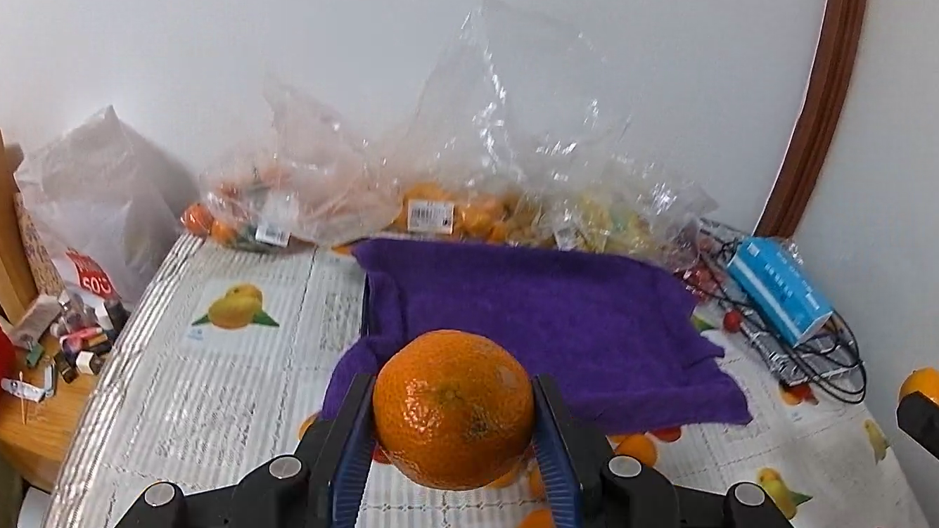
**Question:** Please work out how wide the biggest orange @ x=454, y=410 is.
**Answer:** 38mm

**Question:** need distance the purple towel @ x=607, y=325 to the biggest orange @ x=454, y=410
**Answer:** 382mm

